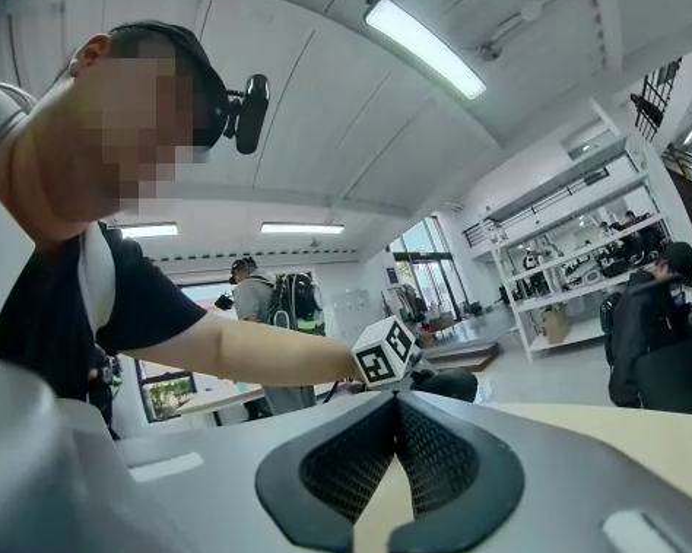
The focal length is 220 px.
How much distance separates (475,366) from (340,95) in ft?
11.299

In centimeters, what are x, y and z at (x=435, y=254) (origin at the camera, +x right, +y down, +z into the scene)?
(240.5, -61.4, 562.6)

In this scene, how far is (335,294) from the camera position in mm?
4841

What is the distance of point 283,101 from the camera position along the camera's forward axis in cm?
166.5

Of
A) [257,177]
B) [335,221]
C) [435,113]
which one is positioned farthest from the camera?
[335,221]

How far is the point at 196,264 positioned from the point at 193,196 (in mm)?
2001

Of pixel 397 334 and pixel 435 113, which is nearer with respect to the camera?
pixel 397 334

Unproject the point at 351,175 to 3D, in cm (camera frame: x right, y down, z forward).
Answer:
(3.6, -134.8, 285.2)

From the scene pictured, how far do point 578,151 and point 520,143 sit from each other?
23.732 ft

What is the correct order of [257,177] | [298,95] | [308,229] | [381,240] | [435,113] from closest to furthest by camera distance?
1. [298,95]
2. [435,113]
3. [257,177]
4. [308,229]
5. [381,240]

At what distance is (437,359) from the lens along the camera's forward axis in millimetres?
3432

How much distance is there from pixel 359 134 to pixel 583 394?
3171 mm

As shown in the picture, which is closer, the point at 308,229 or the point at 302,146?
the point at 302,146

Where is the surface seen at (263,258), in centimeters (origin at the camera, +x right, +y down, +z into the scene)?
(-166.6, -35.3, 447.6)

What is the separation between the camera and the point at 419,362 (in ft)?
1.137

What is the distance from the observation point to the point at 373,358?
1.017 feet

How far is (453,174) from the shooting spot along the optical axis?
3048 millimetres

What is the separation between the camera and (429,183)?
3271 millimetres

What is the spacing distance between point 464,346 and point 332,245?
341.5 cm

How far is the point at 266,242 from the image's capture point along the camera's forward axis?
4.106 m

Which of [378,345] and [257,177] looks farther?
[257,177]

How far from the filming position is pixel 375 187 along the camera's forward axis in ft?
10.454

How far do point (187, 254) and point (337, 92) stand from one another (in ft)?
11.420
